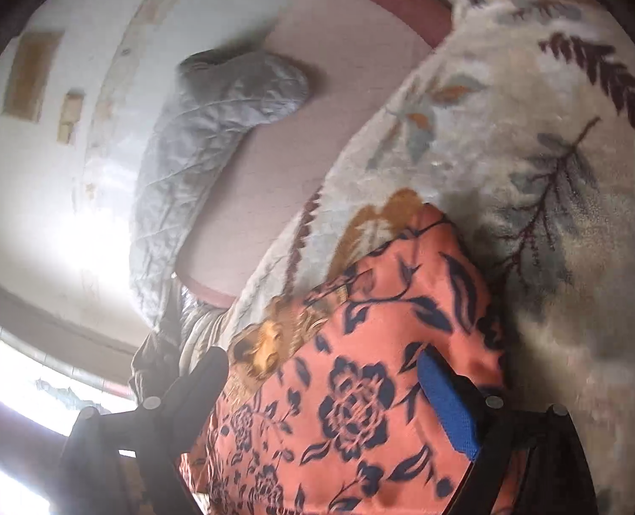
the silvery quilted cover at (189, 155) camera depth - 32.7 cm
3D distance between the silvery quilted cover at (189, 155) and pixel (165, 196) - 8.5 cm
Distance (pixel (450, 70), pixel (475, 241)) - 21.1 cm
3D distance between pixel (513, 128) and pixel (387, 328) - 16.5 cm
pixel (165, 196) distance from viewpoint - 36.3 cm
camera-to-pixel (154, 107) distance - 48.3 cm
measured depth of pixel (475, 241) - 13.7 cm
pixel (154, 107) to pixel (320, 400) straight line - 70.9 cm
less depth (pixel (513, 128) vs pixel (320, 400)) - Pixel (513, 128)
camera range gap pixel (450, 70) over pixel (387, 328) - 5.1 cm
